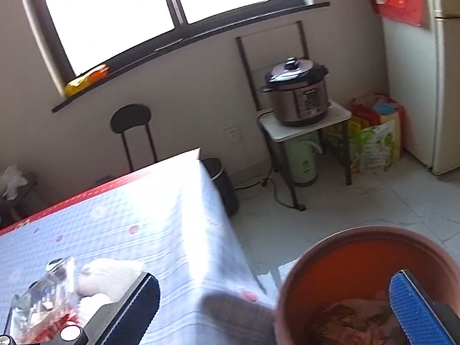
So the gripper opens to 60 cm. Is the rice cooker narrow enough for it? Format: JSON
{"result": true}
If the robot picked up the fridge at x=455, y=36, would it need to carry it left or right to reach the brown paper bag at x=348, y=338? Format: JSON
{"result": "left"}
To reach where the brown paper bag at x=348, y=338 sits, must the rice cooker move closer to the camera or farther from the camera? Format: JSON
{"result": "closer"}
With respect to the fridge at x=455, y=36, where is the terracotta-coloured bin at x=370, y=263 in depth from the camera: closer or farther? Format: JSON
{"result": "closer"}
